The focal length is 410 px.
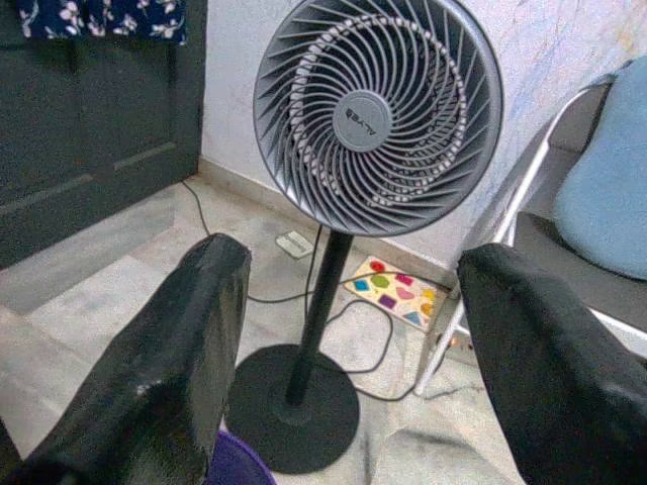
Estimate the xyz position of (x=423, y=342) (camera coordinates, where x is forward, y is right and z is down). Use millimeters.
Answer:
(1051, 255, 262)

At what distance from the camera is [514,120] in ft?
3.234

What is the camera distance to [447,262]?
122.7 centimetres

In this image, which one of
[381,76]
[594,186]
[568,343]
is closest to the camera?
[568,343]

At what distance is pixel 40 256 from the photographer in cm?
102.5

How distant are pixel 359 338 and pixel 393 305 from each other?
0.166 metres

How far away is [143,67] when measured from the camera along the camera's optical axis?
1088mm

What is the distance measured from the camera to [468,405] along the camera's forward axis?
0.934 m

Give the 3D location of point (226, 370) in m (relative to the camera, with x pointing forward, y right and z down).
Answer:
(0.081, -0.019, 0.026)

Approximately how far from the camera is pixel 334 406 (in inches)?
33.54

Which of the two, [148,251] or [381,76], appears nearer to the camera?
[381,76]

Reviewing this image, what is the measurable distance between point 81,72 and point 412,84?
88.1 cm

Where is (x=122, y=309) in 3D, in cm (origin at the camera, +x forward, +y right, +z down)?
(95.8, -46.8, 16.3)

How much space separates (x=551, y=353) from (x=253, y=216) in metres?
1.302

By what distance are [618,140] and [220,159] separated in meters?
1.110

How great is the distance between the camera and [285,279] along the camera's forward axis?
3.759 ft

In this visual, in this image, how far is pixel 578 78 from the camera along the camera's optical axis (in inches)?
35.16

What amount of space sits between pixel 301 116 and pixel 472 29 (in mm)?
183

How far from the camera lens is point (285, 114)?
0.446 meters

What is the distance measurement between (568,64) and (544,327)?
1041 millimetres

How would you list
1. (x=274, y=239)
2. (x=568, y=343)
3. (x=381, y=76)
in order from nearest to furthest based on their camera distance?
(x=568, y=343)
(x=381, y=76)
(x=274, y=239)

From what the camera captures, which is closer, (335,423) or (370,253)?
(335,423)

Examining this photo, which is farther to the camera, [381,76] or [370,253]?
[370,253]
